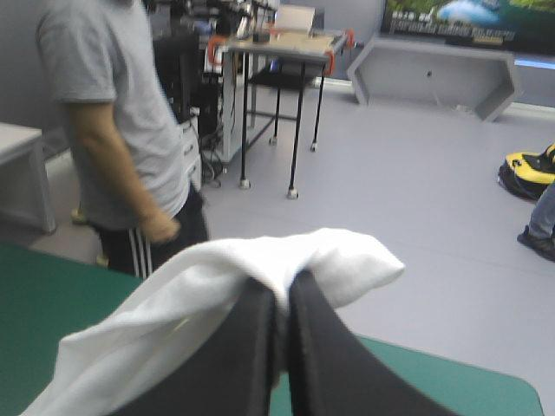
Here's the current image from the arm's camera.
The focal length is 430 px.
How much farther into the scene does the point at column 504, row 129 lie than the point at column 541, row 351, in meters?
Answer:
2.62 m
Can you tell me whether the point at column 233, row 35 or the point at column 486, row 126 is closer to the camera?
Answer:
the point at column 233, row 35
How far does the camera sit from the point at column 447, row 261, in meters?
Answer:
2.39 m
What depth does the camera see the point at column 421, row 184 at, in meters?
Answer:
3.23 m
